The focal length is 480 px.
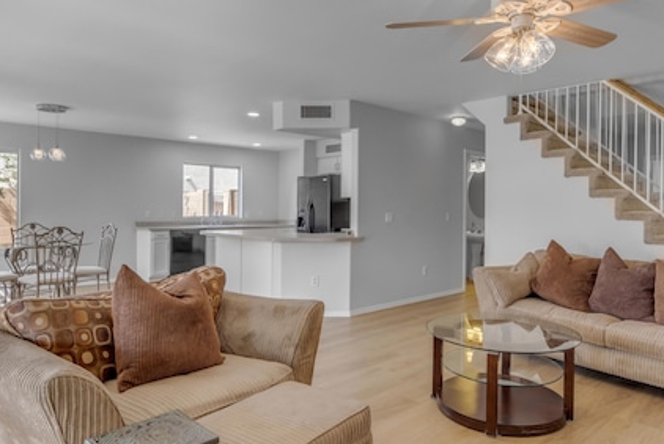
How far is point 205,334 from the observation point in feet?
7.70

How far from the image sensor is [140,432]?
1.40 meters

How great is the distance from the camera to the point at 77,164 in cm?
761

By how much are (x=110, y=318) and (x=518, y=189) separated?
13.1 ft

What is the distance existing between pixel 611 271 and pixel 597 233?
974 millimetres

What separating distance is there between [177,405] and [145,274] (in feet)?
20.6

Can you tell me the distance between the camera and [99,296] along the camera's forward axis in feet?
8.07

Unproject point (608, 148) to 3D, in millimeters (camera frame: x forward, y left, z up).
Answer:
(4606, -2824, 747)

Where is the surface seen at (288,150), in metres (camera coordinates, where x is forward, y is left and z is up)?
(9.71, 0.84, 1.46)

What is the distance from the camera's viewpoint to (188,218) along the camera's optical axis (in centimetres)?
883

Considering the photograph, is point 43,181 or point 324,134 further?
point 43,181

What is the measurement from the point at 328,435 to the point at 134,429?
27.1 inches

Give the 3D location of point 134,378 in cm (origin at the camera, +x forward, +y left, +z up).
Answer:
(216, 83, -66)

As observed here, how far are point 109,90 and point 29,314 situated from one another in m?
3.47

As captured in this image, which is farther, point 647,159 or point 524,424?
point 647,159

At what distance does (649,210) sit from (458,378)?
247cm

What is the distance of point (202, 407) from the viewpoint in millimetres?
1993

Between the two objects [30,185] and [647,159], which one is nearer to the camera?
[647,159]

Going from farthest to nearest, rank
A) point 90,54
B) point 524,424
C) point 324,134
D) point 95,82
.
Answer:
point 324,134 > point 95,82 > point 90,54 > point 524,424

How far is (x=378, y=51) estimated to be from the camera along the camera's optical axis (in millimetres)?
3488

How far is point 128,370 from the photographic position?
7.11 ft

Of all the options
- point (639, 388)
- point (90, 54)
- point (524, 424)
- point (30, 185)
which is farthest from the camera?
point (30, 185)

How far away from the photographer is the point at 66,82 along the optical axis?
470 cm
